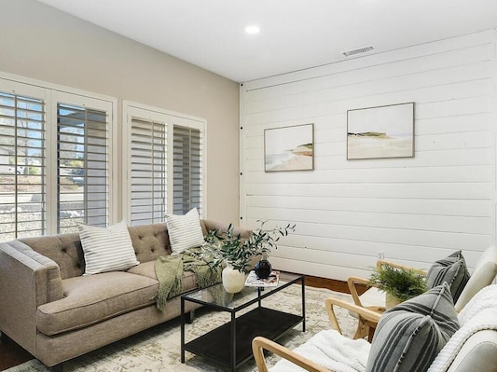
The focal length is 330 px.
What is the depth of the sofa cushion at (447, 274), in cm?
193.9
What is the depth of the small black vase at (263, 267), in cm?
275.4
